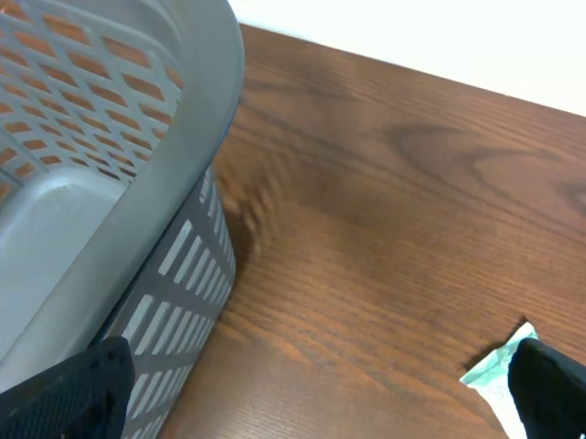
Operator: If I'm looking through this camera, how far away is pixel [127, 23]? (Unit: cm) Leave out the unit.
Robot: 21
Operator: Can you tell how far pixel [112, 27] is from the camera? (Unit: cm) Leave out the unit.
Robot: 21
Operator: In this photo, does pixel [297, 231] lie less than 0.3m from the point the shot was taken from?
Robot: No
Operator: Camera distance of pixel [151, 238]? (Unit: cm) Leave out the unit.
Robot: 13
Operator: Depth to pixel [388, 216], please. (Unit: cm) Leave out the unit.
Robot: 41
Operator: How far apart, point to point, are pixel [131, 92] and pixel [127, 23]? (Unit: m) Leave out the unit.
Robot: 0.06
